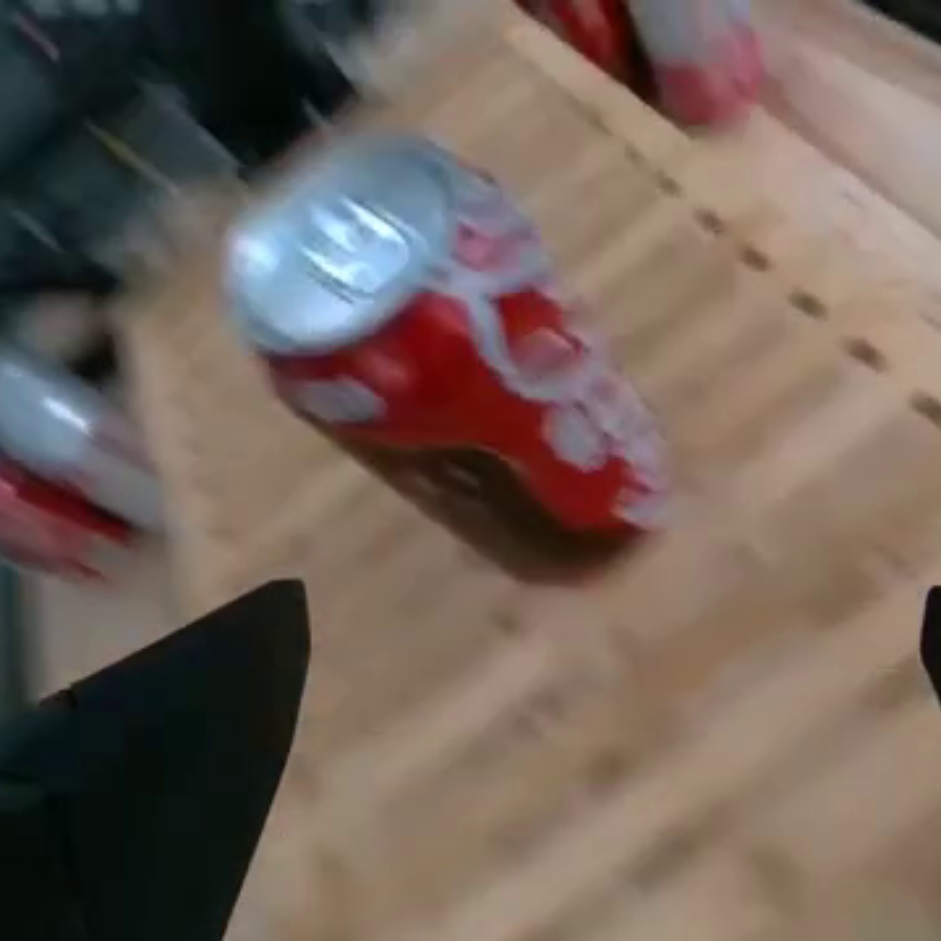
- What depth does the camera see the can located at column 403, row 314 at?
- approximately 0.156 metres
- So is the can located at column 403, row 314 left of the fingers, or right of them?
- left
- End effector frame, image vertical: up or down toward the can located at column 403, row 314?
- up
